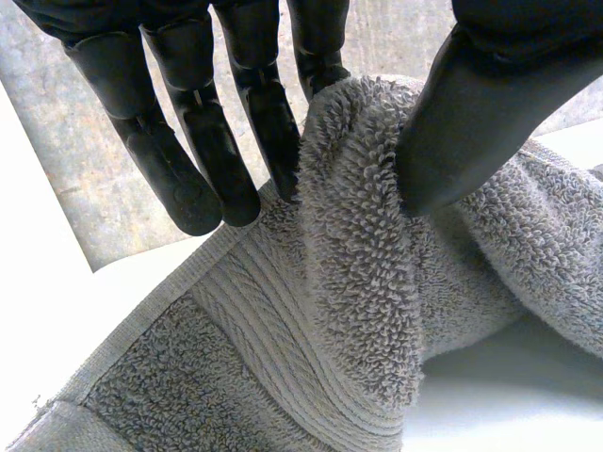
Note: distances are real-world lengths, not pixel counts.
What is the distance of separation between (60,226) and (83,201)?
5.5 centimetres

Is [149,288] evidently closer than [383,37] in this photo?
Yes

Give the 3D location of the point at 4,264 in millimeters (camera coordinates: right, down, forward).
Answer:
(-343, 40, 422)

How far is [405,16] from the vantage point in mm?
634

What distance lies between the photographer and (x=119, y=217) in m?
0.63

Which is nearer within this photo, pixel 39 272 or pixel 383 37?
pixel 39 272

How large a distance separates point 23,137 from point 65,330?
12.32 inches

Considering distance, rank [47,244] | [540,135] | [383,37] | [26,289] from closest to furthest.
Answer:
[26,289] → [47,244] → [383,37] → [540,135]

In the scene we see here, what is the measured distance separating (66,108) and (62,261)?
9.29 inches

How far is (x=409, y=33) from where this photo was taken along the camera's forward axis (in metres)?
0.64

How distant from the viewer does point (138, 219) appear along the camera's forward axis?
2.088 ft

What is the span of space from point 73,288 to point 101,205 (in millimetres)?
146

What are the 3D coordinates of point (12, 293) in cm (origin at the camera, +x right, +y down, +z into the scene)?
(-33.2, 7.4, 41.9)

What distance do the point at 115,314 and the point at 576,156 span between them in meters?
0.71

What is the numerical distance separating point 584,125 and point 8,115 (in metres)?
1.04

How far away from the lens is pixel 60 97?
1.842 feet

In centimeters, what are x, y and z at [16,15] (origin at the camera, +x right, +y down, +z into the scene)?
(-40.6, -30.4, 52.3)

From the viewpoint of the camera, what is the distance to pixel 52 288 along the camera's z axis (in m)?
0.50

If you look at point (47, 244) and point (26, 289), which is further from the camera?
point (47, 244)

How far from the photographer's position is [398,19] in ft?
2.08

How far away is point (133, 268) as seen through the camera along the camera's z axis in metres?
0.58

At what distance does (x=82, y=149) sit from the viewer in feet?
1.93

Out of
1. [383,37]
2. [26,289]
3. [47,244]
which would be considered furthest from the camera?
[383,37]
